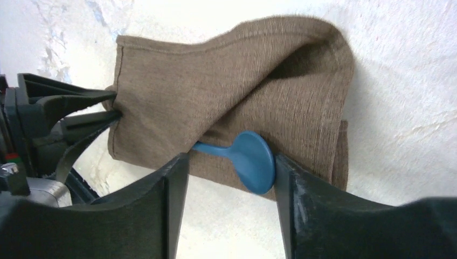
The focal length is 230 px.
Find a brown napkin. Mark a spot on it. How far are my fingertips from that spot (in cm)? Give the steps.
Where the fingertips would meet: at (230, 157), depth: about 15.0 cm
Brown napkin: at (259, 80), depth: about 14.3 cm
Forward = object depth - fingertip depth = 14.3 - 15.0 = -0.7 cm
Right of the fingertips: about 1.8 cm
Down from the fingertips: about -4.7 cm
Total distance = sqrt(forward^2 + right^2 + down^2) = sqrt((-0.7)^2 + 1.8^2 + (-4.7)^2) = 5.1 cm
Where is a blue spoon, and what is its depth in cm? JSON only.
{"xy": [249, 154], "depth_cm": 15.5}
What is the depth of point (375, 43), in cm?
13.9
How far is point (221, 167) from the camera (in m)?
0.199
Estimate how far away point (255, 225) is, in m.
0.221
